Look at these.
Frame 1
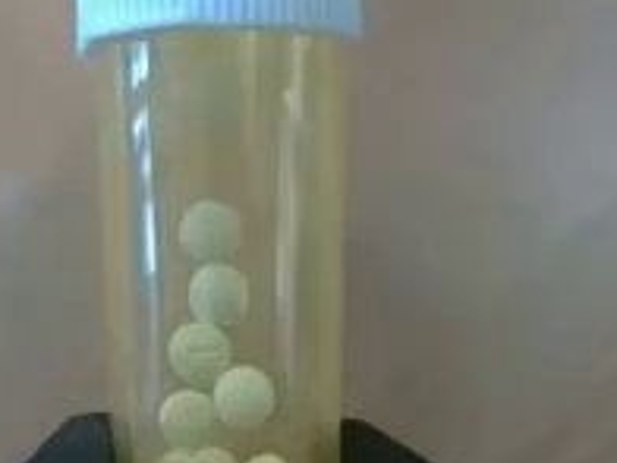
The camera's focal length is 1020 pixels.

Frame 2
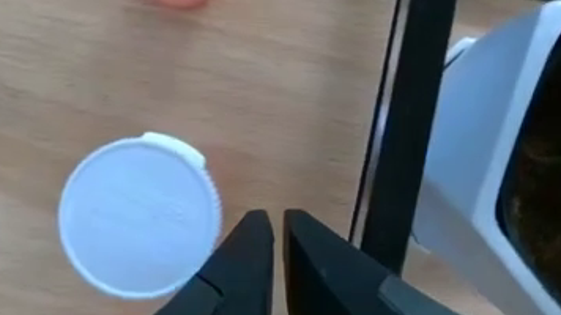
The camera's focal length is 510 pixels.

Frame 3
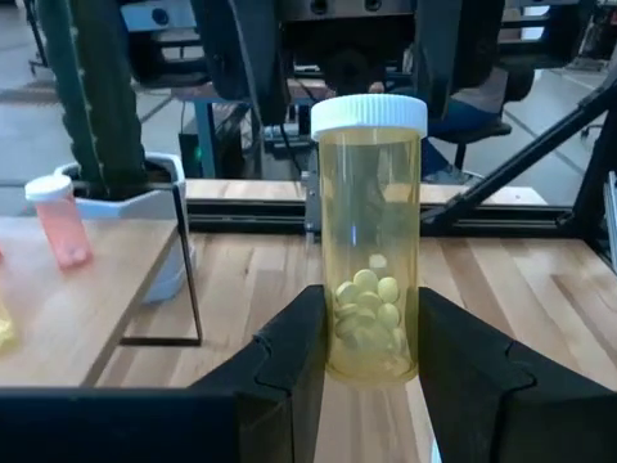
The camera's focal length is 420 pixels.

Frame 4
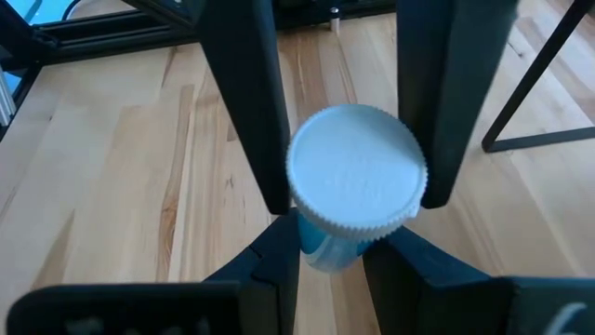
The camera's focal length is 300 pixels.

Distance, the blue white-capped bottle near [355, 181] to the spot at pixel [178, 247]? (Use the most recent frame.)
Close to 244 mm.
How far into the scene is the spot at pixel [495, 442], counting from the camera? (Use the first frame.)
The camera is 126 mm from the spot at pixel [495, 442].
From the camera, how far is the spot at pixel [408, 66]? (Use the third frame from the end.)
Maybe 119 mm.
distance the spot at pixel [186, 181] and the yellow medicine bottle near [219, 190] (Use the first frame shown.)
Somewhere around 3 mm.
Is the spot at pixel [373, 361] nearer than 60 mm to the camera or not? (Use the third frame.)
No.
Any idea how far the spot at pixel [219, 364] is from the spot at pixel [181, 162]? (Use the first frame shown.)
My estimate is 19 mm.
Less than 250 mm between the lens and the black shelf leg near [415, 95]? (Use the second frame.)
Yes.
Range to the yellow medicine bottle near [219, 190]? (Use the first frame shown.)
95 mm or so.
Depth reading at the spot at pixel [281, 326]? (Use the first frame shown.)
I'd say 96 mm.
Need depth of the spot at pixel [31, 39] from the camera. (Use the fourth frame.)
Roughly 389 mm from the viewpoint.
